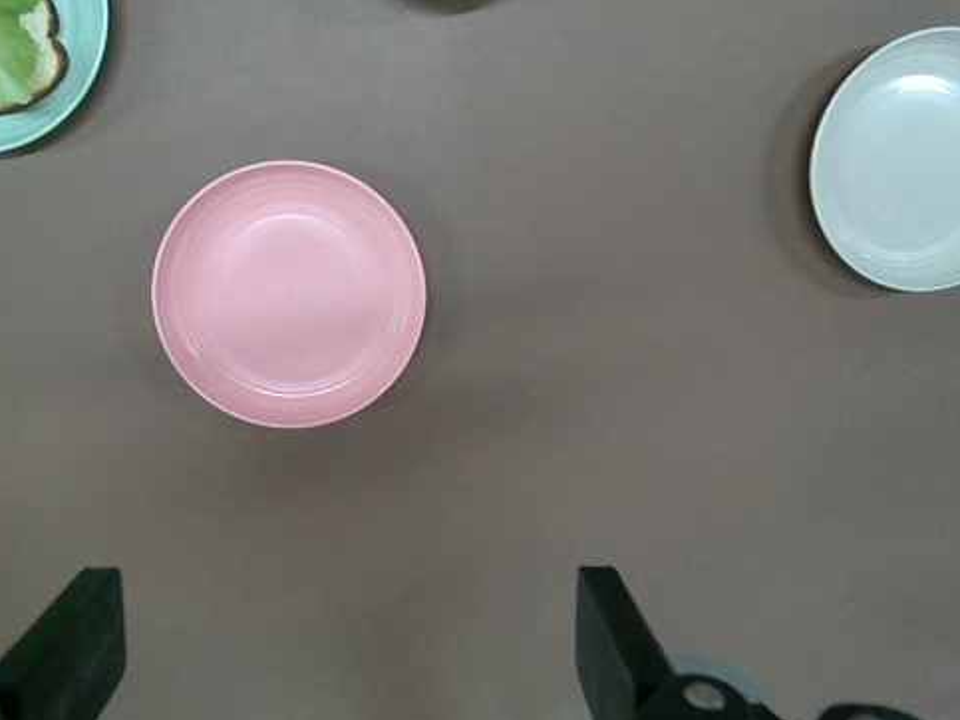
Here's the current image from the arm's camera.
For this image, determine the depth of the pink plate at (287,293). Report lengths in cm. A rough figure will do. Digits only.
58
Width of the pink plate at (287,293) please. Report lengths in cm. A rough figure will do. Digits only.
20
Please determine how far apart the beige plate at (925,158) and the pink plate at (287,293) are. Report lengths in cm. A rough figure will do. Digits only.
50
